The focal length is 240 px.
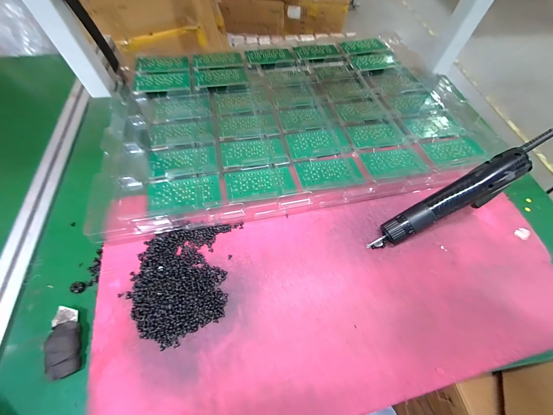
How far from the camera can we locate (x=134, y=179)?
1.175ft

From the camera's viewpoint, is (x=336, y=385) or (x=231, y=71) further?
(x=231, y=71)

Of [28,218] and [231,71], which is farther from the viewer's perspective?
[231,71]

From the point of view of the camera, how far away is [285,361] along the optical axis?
0.27m

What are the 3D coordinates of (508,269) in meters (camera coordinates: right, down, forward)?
(0.320, 0.085, 0.324)

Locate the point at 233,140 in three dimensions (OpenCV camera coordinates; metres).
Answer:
(-0.076, -0.119, 0.417)

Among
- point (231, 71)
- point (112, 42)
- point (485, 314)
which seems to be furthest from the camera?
point (112, 42)

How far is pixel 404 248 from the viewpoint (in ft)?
1.11

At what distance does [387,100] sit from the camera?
0.49 m

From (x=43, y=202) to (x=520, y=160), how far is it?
674mm

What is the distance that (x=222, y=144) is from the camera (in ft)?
1.34

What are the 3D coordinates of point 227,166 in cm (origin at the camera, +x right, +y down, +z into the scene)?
(-8.0, -6.6, 38.4)

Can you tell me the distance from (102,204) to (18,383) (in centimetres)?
21.4

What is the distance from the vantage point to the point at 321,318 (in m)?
0.29

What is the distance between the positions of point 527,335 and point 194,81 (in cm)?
65.4

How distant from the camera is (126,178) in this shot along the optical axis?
0.35 meters

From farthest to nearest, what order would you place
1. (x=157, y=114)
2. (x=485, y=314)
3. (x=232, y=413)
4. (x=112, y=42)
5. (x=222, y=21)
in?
(x=222, y=21) > (x=112, y=42) > (x=157, y=114) > (x=485, y=314) > (x=232, y=413)

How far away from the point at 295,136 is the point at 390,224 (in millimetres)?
220

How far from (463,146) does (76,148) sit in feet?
2.27

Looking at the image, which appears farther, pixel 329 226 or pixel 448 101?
pixel 448 101

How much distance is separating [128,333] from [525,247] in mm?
546

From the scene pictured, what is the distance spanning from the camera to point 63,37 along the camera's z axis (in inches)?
15.28

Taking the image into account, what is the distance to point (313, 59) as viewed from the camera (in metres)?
0.55
